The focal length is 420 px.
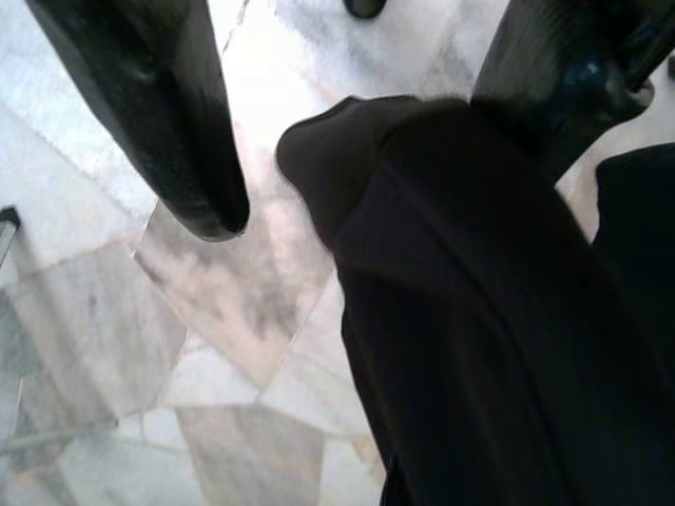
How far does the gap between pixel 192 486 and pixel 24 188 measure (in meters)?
0.66

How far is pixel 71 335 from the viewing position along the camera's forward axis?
2.471ft

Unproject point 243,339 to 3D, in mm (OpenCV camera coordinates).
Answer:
(-171, 148, 760)

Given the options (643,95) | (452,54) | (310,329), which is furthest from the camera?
(310,329)

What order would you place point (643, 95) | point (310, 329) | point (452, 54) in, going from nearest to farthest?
point (643, 95) < point (452, 54) < point (310, 329)

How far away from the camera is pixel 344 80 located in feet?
2.02

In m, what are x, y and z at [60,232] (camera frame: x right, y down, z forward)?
(-0.459, -0.042, 0.690)

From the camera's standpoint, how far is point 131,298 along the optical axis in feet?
2.39

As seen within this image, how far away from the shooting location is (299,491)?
0.88 m

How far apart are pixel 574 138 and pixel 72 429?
1.01 meters

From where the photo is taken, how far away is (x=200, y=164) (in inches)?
2.65

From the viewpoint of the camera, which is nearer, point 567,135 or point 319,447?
point 567,135

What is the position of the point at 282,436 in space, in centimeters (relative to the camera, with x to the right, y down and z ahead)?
(-11.1, 35.8, 83.4)

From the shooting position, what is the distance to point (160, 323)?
74.4cm

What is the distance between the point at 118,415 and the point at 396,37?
836 millimetres

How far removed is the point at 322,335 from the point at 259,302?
12.9 cm

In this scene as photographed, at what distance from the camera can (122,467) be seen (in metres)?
0.85

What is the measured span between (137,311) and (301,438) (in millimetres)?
398

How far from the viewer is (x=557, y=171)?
76 mm

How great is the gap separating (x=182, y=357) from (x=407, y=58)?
633 millimetres

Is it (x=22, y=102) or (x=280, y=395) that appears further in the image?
(x=280, y=395)

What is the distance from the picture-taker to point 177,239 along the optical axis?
2.283 feet

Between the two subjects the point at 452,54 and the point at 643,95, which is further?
the point at 452,54
